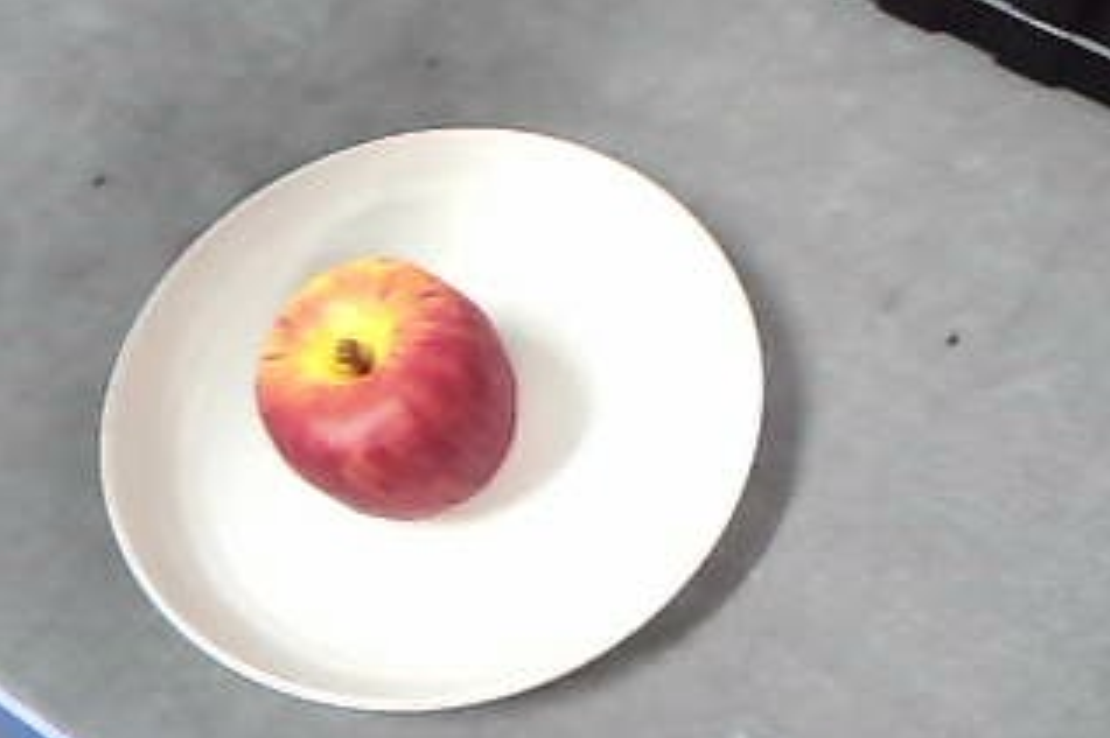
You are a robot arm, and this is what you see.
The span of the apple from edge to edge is 7 centimetres.
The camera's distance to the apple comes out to 43 centimetres.
